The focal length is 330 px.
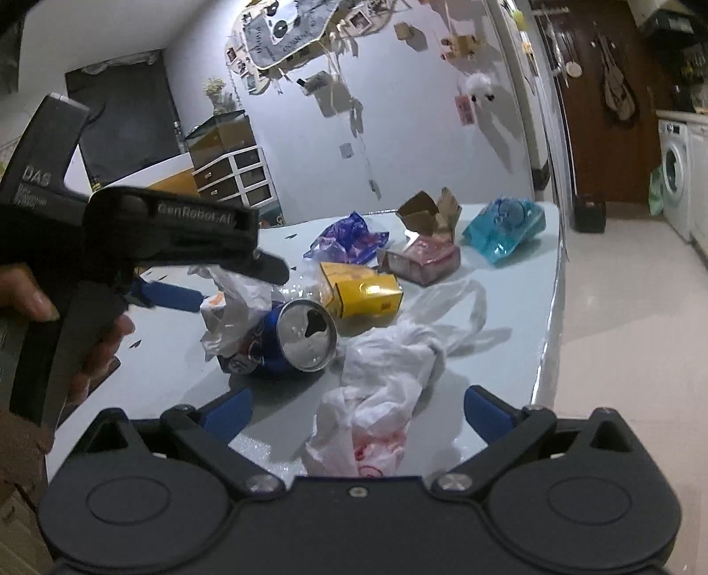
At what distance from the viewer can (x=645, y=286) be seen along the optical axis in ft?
4.056

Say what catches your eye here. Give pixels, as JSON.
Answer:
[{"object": "white bag", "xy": [376, 398]}]

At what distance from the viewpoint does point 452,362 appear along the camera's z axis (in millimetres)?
216

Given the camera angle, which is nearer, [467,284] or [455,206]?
[467,284]

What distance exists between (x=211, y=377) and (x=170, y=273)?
0.640 meters

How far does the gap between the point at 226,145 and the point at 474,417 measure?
1.493 m

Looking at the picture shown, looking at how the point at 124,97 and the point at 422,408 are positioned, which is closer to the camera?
the point at 422,408

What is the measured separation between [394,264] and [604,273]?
68.04 inches

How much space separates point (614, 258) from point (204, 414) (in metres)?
2.173

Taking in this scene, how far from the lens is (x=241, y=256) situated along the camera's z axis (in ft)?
0.524

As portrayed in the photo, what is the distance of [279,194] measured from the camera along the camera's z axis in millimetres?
1477

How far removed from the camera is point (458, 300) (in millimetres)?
232

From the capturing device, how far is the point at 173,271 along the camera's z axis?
2.550ft

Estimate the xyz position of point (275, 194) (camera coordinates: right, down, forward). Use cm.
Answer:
(-41.7, -54.0, 148.1)

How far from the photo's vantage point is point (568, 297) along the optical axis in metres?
1.404

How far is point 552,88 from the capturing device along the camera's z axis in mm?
1837

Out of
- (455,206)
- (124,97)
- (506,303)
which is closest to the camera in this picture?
(506,303)

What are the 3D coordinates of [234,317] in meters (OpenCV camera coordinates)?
(-0.088, 0.008, 0.216)
